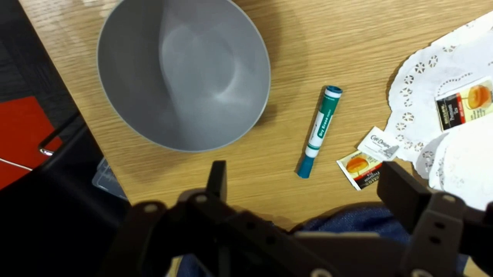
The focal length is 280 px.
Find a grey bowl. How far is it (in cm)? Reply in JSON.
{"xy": [183, 65], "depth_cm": 33.0}
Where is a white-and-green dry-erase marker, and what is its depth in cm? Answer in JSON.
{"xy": [332, 94], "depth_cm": 33.4}
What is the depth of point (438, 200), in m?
0.11
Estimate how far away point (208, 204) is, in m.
0.11
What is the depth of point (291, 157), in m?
0.40
